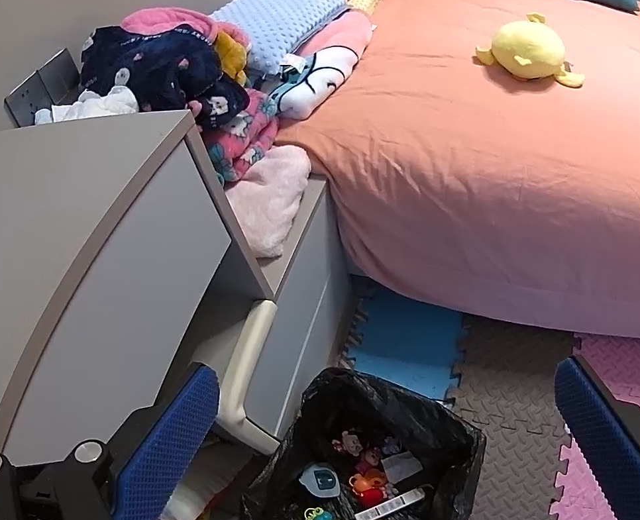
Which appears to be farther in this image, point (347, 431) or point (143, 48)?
point (347, 431)

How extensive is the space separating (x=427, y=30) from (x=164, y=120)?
0.96 metres

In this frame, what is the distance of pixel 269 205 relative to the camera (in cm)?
66.1

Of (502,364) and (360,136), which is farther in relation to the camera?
(502,364)

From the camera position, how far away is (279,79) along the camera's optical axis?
79.3 centimetres

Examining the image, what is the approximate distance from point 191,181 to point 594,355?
96.0 centimetres

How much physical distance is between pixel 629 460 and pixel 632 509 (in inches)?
0.45

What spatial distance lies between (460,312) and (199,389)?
38.17 inches

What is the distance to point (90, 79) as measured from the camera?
0.61m

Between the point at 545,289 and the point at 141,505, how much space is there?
33.49 inches

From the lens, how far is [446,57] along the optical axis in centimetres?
89.2

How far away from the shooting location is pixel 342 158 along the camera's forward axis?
0.73 meters

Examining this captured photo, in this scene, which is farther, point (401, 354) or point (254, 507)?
point (401, 354)

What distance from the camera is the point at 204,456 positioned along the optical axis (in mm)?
749

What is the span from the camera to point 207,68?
0.57 metres

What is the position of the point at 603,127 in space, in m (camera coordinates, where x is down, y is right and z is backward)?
(-0.278, 0.579, -0.663)

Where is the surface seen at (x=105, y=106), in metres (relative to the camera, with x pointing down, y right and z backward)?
(-0.227, -0.338, -0.533)

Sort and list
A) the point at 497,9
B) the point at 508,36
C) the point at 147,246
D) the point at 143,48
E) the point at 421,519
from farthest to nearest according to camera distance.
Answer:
the point at 497,9 > the point at 508,36 > the point at 421,519 > the point at 143,48 > the point at 147,246

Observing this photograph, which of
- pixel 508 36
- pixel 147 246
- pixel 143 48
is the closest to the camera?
pixel 147 246

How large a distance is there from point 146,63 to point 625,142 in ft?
2.95

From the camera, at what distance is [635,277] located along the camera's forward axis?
0.64m

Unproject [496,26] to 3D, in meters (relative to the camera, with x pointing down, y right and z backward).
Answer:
(-0.710, 0.508, -1.000)

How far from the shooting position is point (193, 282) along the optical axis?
1.401 ft
